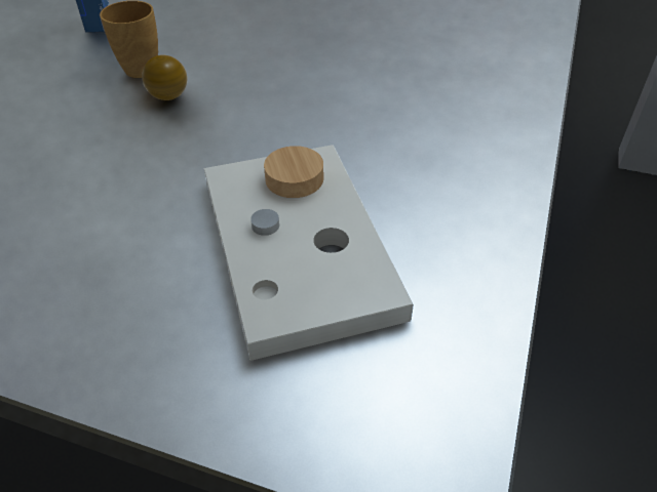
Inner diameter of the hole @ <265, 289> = 16 mm
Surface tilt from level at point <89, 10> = 90°
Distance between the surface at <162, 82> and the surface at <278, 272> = 245 mm
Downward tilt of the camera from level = 46°
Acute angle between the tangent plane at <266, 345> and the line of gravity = 1°
